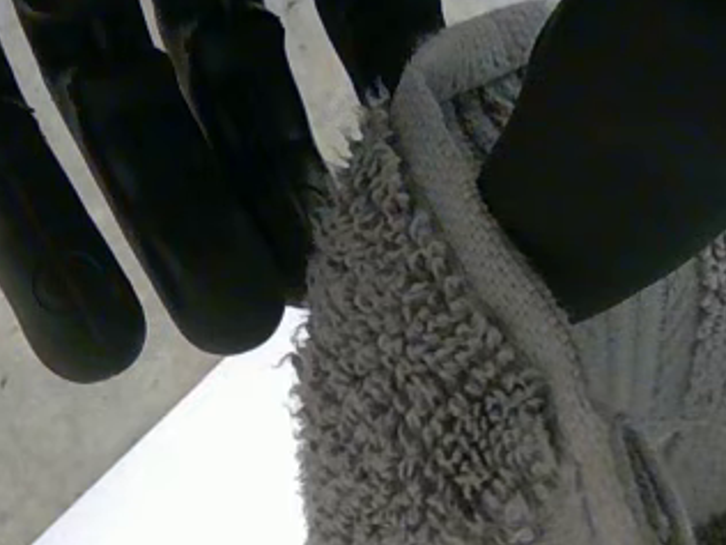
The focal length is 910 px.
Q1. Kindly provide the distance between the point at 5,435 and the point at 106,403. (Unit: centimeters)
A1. 7.4 centimetres

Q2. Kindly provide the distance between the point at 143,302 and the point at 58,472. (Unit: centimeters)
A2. 13.8 centimetres

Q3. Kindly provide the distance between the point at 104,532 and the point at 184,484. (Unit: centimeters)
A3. 6.9 centimetres

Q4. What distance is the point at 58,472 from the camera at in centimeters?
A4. 63.7 centimetres

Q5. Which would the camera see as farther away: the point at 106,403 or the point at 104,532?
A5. the point at 106,403

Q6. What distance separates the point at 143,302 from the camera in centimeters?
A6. 66.2 centimetres

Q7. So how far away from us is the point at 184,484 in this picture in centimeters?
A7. 54.9 centimetres

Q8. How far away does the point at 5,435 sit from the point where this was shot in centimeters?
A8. 61.9 centimetres

